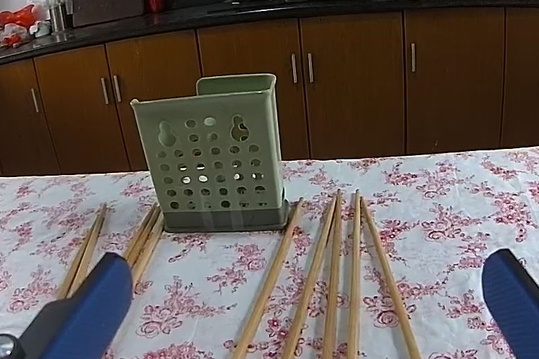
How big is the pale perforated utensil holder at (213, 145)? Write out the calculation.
Real size ≈ 15.2 cm
Opposite edges: (202, 78), (217, 230)
Size in pixels = √((217 - 202)² + (230 - 78)²) = 153 px
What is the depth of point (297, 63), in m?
1.493
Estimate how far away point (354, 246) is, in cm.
36.3
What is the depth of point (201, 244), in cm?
38.6
